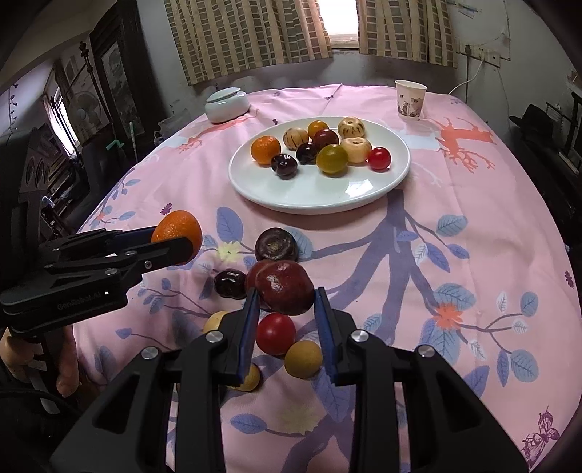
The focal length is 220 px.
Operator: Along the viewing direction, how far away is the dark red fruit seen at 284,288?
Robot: around 111 mm
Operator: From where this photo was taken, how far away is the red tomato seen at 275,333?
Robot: around 149 mm
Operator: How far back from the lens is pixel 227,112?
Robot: around 557 mm
